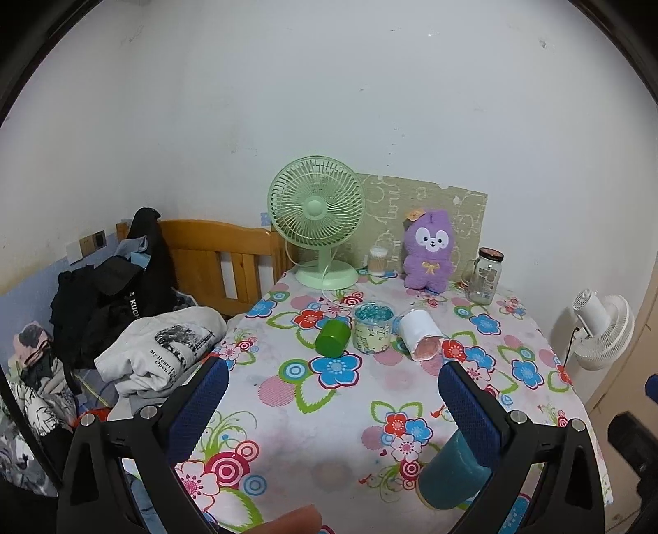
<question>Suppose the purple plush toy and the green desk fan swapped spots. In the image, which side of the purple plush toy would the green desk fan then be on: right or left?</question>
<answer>right</answer>
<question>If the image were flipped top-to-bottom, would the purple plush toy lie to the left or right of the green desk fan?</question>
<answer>right</answer>
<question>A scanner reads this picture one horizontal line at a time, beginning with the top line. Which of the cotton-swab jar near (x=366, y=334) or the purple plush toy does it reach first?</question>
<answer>the purple plush toy</answer>
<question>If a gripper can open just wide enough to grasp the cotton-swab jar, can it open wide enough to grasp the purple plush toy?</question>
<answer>no</answer>
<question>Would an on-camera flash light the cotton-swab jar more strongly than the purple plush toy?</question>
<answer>yes</answer>
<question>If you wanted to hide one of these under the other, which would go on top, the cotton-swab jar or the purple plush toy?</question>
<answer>the purple plush toy</answer>
